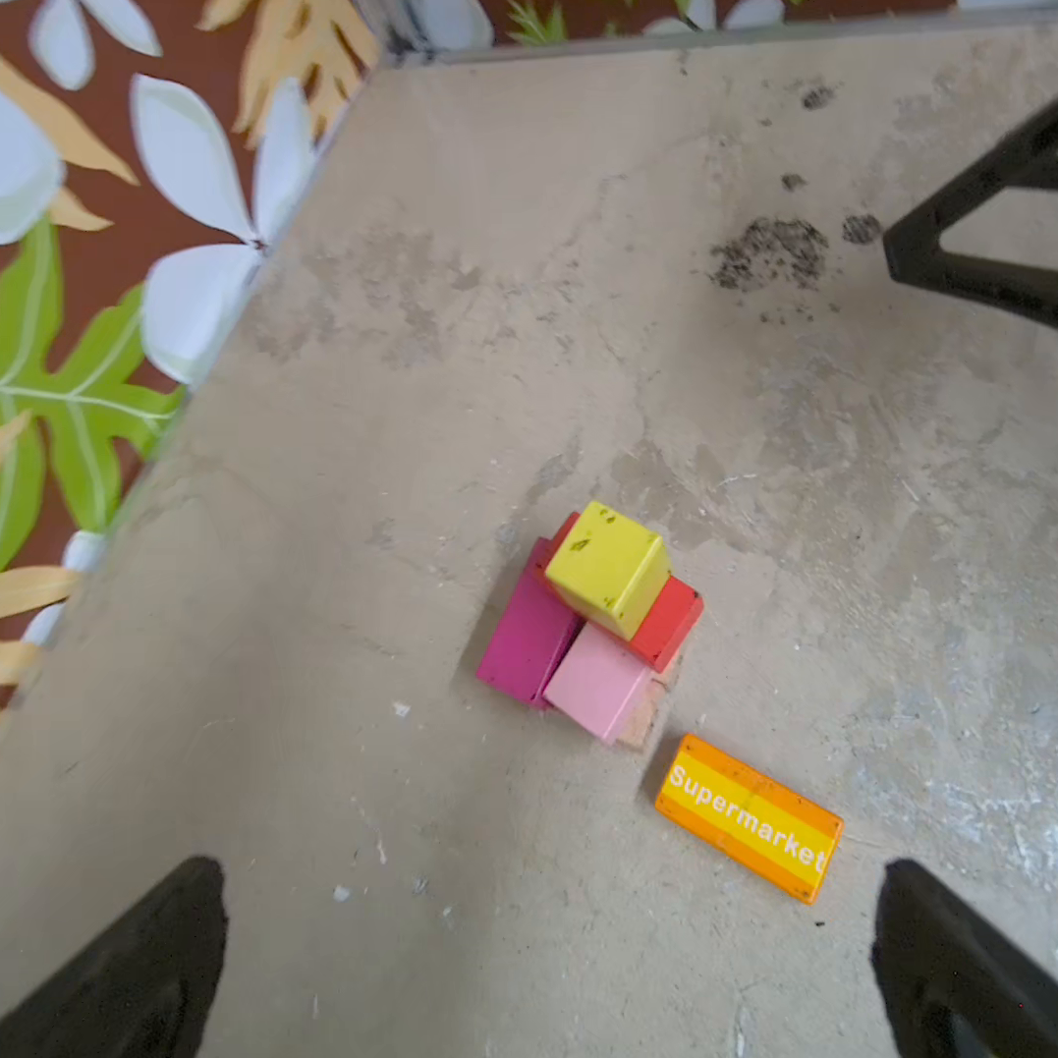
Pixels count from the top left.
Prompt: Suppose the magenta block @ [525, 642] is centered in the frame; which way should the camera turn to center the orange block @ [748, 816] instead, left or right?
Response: Right

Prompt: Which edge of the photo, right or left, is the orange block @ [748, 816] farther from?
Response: Left

